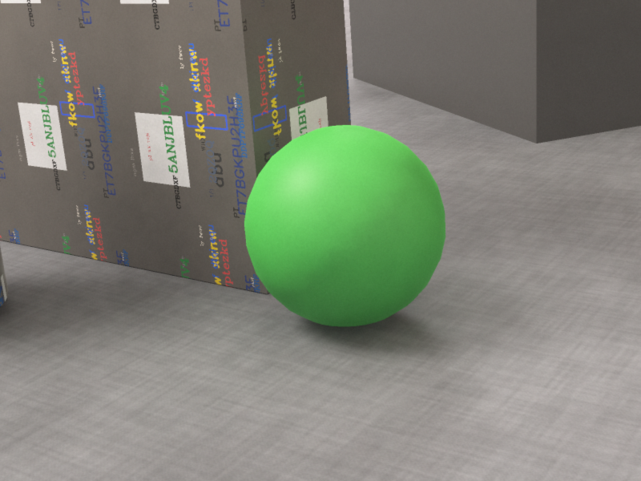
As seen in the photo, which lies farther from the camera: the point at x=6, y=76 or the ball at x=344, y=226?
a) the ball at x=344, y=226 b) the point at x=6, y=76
b)
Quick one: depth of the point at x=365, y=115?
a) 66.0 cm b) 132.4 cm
a)
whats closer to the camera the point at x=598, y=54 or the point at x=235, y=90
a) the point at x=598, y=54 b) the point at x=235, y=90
b)
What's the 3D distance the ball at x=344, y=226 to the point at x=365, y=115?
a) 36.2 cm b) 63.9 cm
a)
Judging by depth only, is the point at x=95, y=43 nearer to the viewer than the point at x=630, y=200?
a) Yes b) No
a)
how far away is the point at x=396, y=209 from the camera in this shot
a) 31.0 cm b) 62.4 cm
a)
